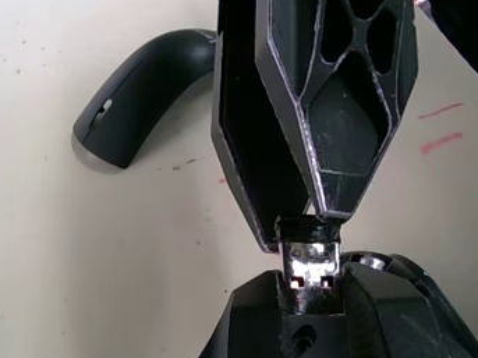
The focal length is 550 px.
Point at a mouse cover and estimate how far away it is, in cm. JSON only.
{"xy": [144, 92], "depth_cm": 29.4}
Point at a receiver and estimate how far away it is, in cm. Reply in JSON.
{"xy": [307, 270], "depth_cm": 10.1}
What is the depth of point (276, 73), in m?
0.093
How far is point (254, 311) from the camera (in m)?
0.081
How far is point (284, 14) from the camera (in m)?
0.094
